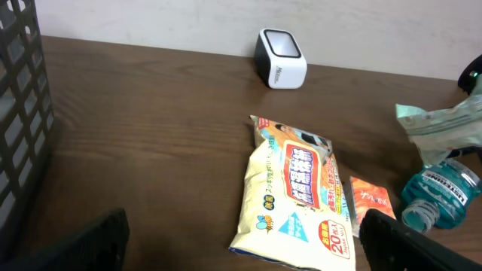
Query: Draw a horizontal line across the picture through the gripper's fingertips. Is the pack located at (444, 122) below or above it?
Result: The pack located at (444, 122) appears above the gripper's fingertips in the picture.
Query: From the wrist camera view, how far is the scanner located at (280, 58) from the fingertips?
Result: 434 mm in a straight line.
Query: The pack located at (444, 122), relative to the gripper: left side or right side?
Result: right
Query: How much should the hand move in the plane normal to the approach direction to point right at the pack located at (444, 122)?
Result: The gripper should go 205 mm to the right and 23 mm down.
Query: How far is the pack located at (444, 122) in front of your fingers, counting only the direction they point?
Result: Roughly 156 mm.
